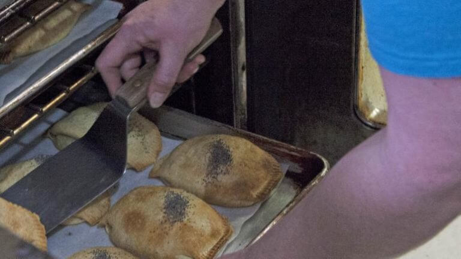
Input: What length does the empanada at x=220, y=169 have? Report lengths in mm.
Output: 128 millimeters
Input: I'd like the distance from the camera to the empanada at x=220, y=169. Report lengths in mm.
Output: 994 millimeters
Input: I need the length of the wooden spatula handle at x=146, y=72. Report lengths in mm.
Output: 117 millimeters
